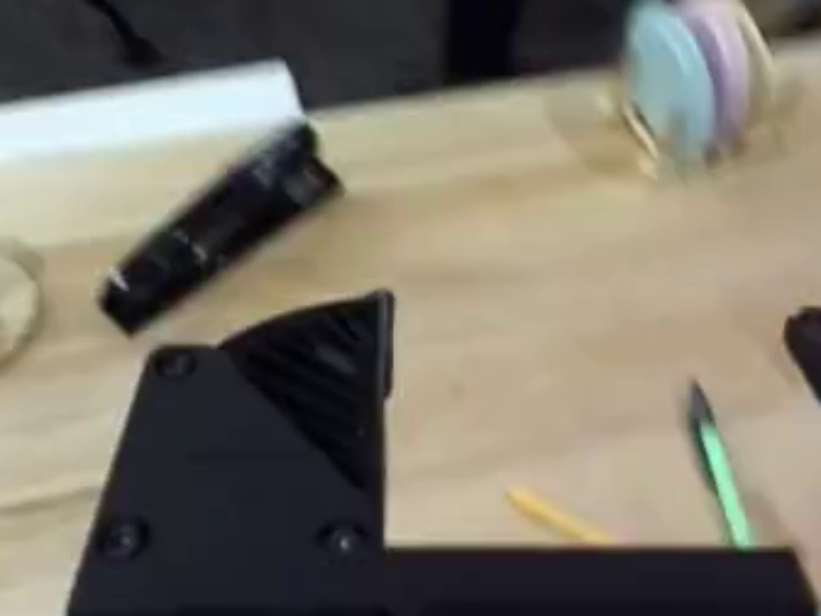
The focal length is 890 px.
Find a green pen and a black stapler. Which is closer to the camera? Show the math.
Green pen: pixel (719, 468), depth ≈ 50.8 cm
Black stapler: pixel (221, 223), depth ≈ 58.8 cm
Comparison: 50.8 < 58.8
Closer: green pen
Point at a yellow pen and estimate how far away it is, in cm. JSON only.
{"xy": [550, 514], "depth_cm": 49.5}
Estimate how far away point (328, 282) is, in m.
0.586
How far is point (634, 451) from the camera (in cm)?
51.9
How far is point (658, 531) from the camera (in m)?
0.492
